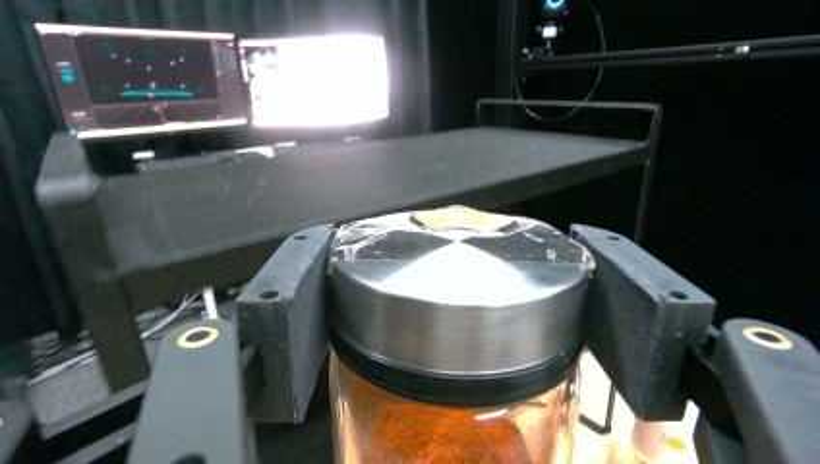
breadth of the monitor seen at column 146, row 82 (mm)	341
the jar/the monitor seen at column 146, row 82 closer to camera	jar
